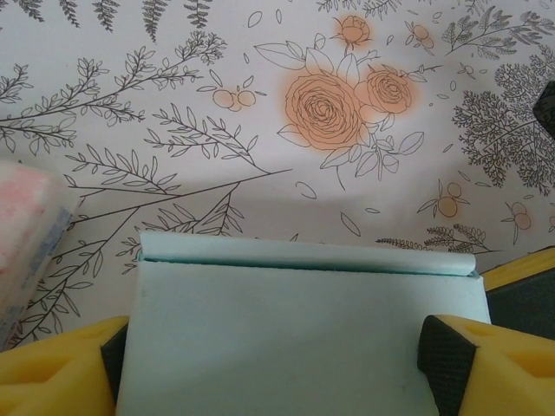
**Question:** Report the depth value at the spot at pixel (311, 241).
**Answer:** In this image, the depth of the spot at pixel (311, 241) is roughly 142 mm.

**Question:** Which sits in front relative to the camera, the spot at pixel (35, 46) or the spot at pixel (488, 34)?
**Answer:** Weighing the spot at pixel (35, 46) against the spot at pixel (488, 34) for camera distance, the nearer is the spot at pixel (35, 46).

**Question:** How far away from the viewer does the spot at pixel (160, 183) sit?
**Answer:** In camera coordinates, the spot at pixel (160, 183) has a depth of 132 mm.

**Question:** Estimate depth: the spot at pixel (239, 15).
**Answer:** The spot at pixel (239, 15) has a depth from the camera of 164 mm.

